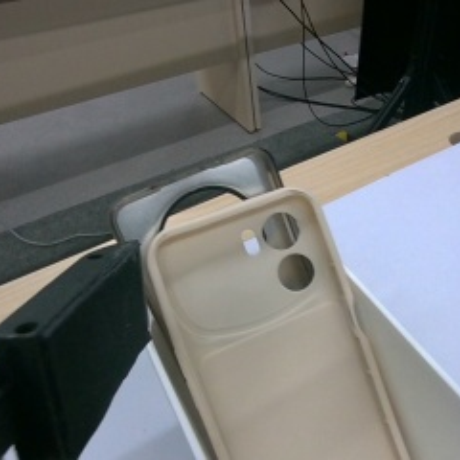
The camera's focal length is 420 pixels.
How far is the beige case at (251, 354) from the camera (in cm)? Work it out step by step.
Physical span ~ 8.1 cm
Edge pixels: (186, 378), (354, 319)
Span in pixels = sqrt((354 - 186)**2 + (378 - 319)**2) = 178 px
Distance = focal length * physical span / span in pixels = 420 * 8.1 / 178 = 19.1 cm
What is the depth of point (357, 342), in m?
0.20
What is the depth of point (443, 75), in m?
1.42
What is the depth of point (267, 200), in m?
0.19
